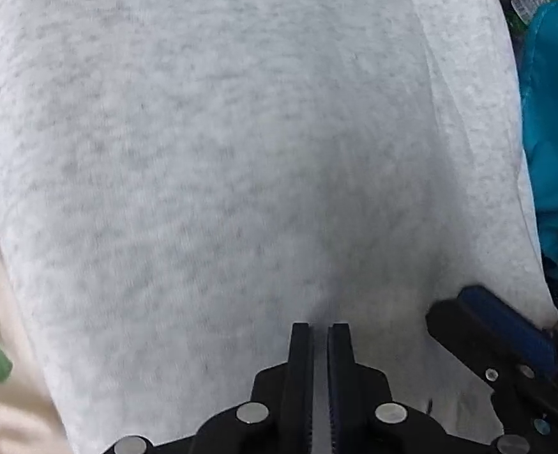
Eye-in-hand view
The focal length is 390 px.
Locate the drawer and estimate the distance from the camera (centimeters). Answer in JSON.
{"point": null, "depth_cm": null}
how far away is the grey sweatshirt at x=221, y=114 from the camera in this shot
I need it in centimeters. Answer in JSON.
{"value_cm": 15.6}
